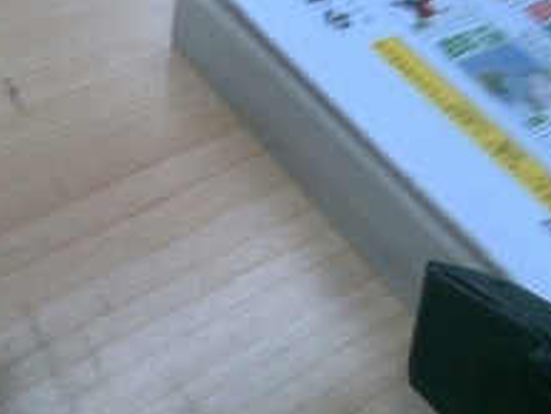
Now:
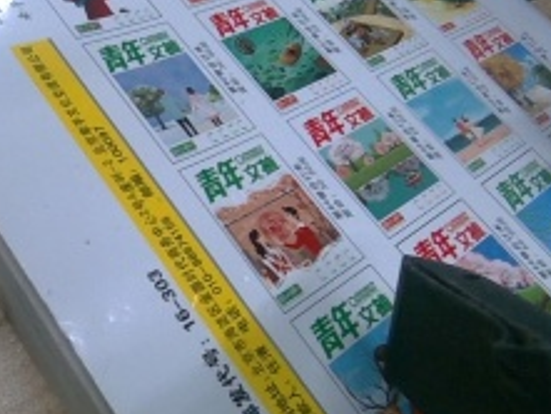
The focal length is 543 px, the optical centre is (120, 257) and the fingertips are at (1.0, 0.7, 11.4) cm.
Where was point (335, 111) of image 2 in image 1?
out of view
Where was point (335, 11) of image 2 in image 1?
out of view
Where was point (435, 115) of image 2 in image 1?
out of view
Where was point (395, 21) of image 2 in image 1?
out of view
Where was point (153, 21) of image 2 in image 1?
[476, 15]
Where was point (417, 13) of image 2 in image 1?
out of view
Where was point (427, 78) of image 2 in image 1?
out of view
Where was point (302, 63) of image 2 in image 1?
out of view
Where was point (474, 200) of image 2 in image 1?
out of view
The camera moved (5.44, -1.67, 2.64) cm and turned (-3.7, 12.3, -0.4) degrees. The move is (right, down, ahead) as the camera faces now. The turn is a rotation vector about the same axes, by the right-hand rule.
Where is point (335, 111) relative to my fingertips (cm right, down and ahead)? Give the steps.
Match in image 1: out of view, so can't triangulate
Depth by eye ~ 12.9 cm
Right of the camera = (x - centre x) * depth / focal length = (335 - 120) * 12.9 / 543 = 5.1 cm
Down from the camera = (y - centre y) * depth / focal length = (111 - 257) * 12.9 / 543 = -3.5 cm
Offset = (right, down, depth) - fingertips = (5.1, -3.5, 12.9) - (1.0, 0.7, 11.4) = (4.1, -4.2, 1.5) cm
Between the fingers? no
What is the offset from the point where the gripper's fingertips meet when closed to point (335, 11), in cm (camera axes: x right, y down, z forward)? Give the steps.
Match in image 1: out of view, so can't triangulate
Depth by eye ~ 14.6 cm
Right of the camera = (x - centre x) * depth / focal length = (335 - 120) * 14.6 / 543 = 5.8 cm
Down from the camera = (y - centre y) * depth / focal length = (11 - 257) * 14.6 / 543 = -6.6 cm
Offset = (right, down, depth) - fingertips = (5.8, -6.6, 14.6) - (1.0, 0.7, 11.4) = (4.8, -7.3, 3.2) cm
Between the fingers? no
